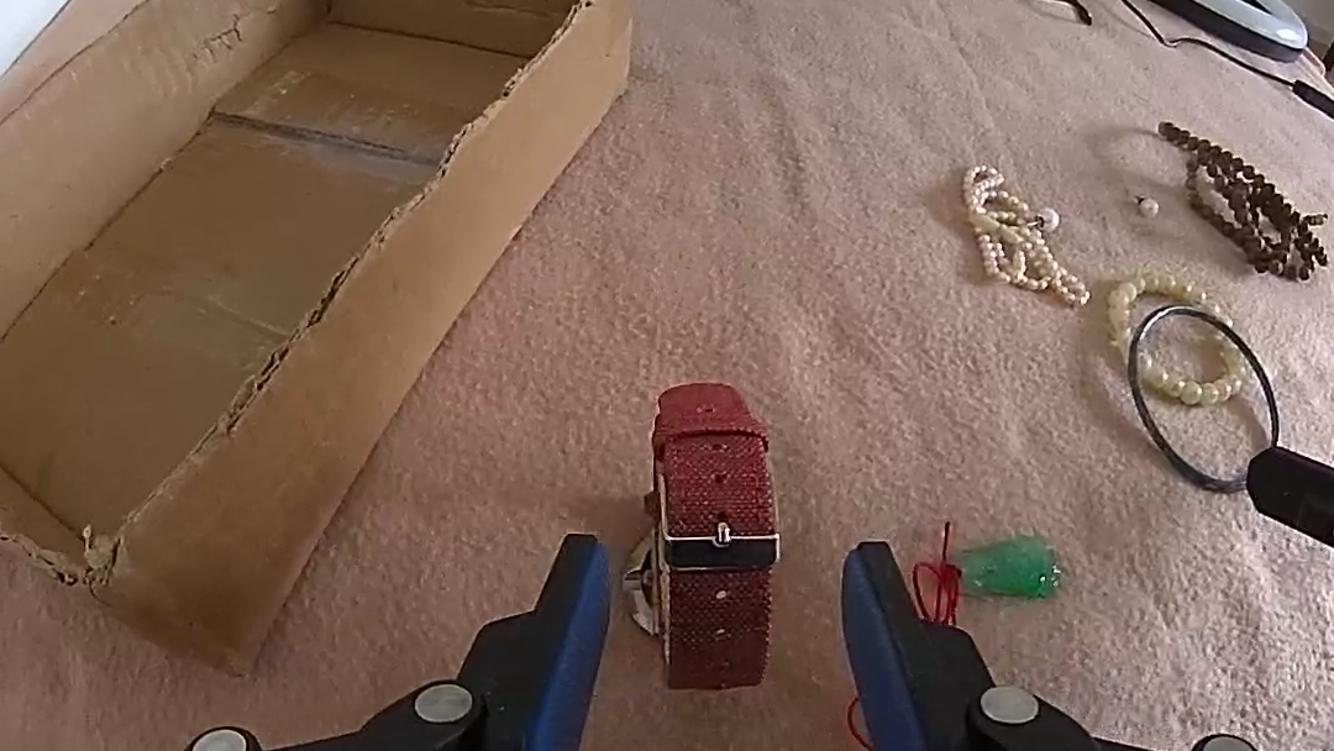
Placing cropped thumbnails of the green pendant and the red fabric watch side by side in their original left-to-right order, which would be at the right end, the green pendant or the red fabric watch?
the green pendant
Taking error as where the robot ended minus where it should be, in image x increasing rightward: if it should be at the red fabric watch but ended at the green pendant, is the error positive or negative?
positive
